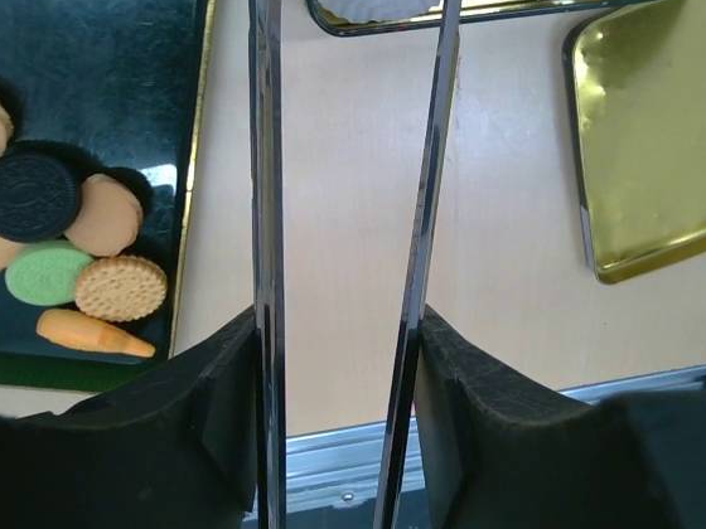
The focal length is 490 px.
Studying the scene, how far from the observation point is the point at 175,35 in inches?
9.20

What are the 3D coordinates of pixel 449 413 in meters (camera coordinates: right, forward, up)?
(0.016, 0.082, -0.025)

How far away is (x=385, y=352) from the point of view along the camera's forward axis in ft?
1.166

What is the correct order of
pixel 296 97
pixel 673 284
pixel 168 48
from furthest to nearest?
pixel 673 284 → pixel 296 97 → pixel 168 48

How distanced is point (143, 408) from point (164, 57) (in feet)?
0.704

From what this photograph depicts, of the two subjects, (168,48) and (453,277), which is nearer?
(168,48)

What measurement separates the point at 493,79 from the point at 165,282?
0.218 metres

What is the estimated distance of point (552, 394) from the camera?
77 mm

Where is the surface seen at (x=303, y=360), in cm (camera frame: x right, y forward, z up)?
(-3.5, 35.0, -6.8)

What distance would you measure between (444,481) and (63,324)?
258mm

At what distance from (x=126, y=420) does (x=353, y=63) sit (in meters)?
0.230

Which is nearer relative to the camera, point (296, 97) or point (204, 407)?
point (204, 407)

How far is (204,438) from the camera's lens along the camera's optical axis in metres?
0.083

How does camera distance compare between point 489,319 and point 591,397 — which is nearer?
point 489,319

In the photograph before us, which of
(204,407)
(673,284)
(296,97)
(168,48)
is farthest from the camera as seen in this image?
(673,284)

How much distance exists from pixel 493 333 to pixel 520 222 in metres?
0.090

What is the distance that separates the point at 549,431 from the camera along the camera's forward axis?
0.139 feet

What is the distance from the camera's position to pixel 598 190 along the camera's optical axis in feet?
1.017

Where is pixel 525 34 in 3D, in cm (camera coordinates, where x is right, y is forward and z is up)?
(9.2, 25.7, 12.2)

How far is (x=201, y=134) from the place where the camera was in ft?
0.860

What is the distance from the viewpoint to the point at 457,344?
0.104 metres

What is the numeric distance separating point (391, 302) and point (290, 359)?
3.21 inches

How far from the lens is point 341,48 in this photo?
0.249 m
